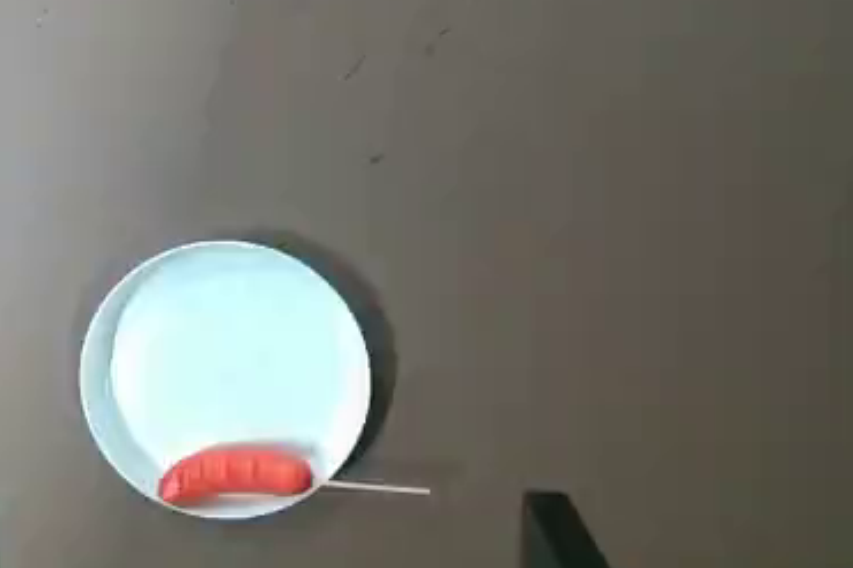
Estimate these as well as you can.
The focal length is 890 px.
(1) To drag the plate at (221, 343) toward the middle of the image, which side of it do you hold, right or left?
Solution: right
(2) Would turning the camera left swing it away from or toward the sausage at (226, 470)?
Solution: toward
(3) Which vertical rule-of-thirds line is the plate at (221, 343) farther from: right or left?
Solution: right
